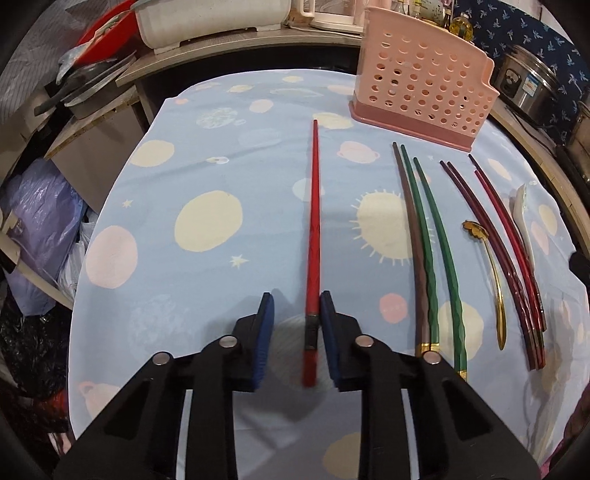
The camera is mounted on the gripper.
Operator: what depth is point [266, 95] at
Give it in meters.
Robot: 0.264 m
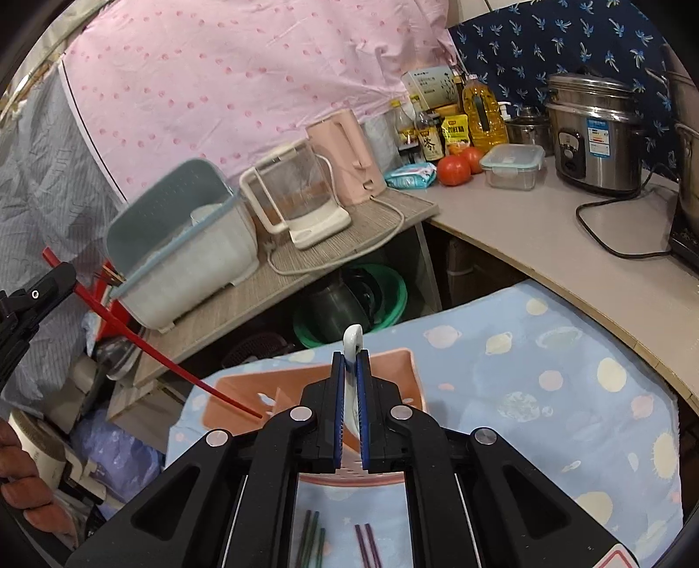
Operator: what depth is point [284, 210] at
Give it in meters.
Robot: 0.604 m
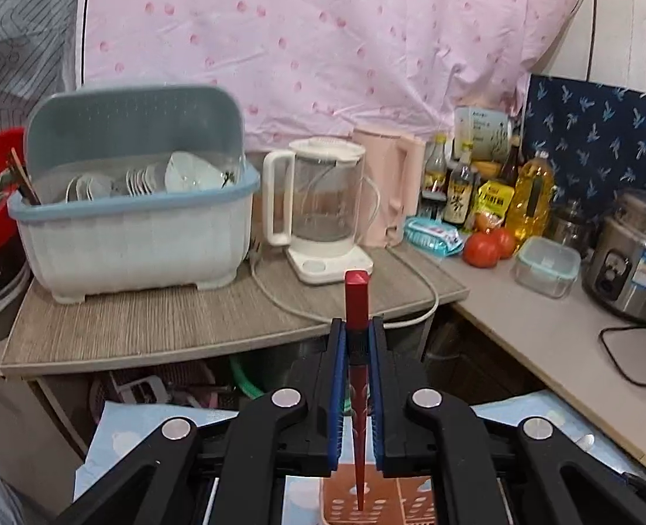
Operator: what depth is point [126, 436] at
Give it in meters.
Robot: 0.371 m
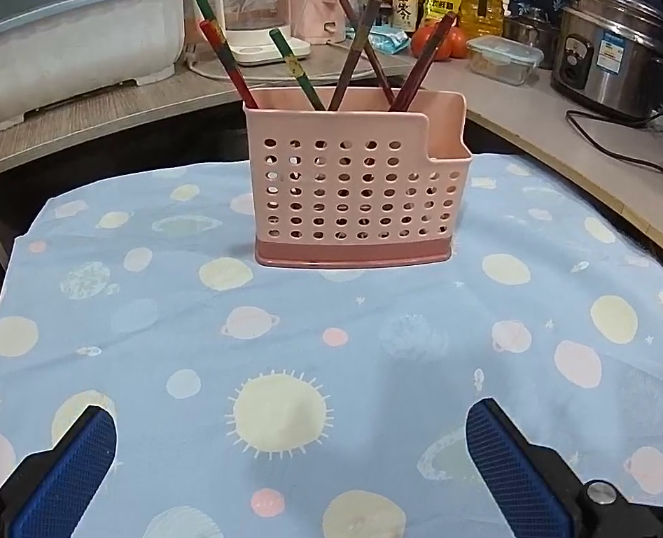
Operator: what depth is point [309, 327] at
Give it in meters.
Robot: 0.331 m
